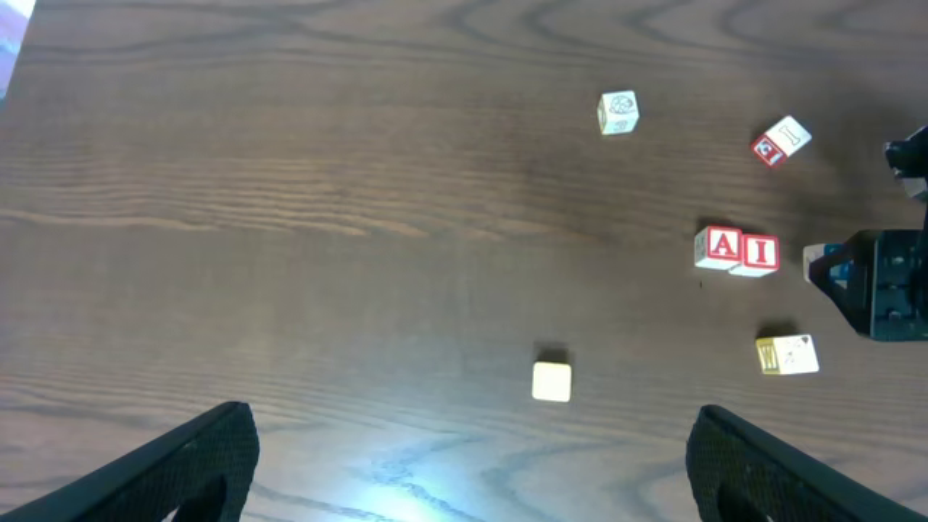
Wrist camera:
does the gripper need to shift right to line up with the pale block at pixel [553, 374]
Yep
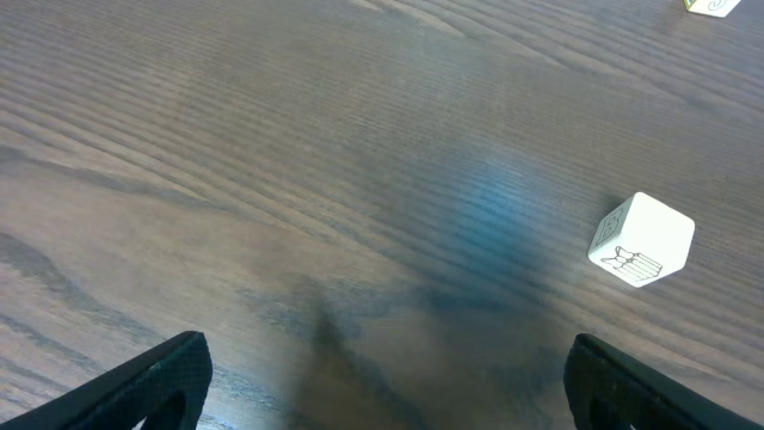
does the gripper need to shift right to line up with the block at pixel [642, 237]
Yep
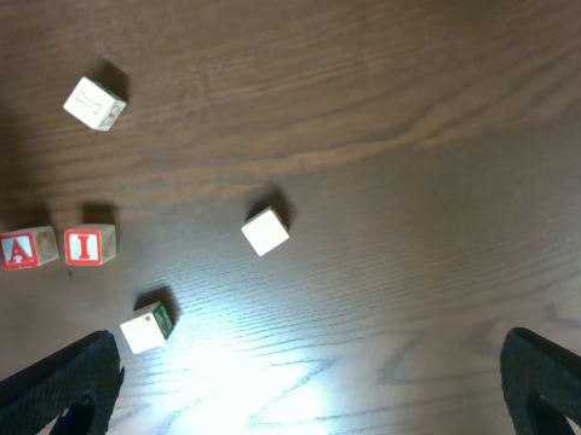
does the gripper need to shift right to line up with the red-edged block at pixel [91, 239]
Nope
